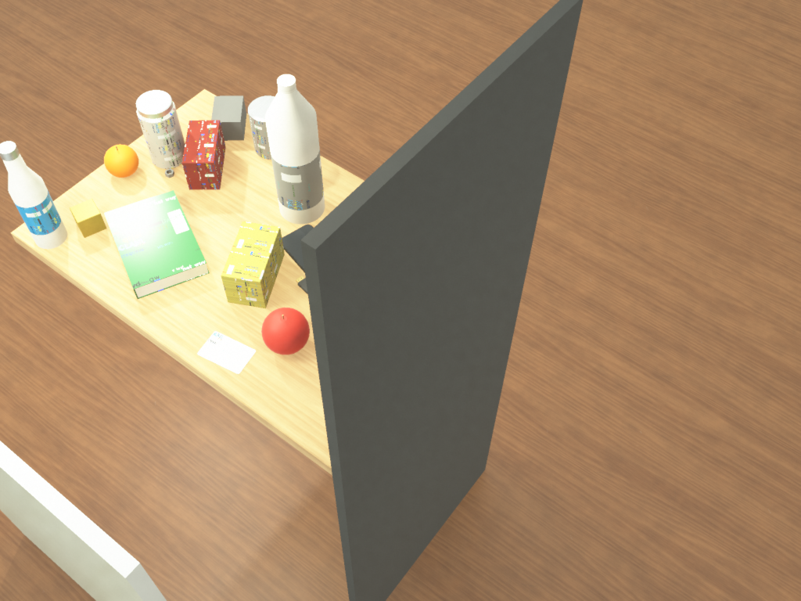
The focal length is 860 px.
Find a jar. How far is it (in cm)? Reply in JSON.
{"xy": [161, 128], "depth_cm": 162.9}
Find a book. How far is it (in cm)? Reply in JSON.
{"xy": [156, 244], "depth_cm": 156.8}
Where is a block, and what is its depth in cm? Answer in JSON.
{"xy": [88, 217], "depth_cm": 158.6}
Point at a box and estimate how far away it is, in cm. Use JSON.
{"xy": [204, 155], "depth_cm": 164.0}
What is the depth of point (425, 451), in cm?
165.5
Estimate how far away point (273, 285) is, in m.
1.550
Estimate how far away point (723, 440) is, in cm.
235.3
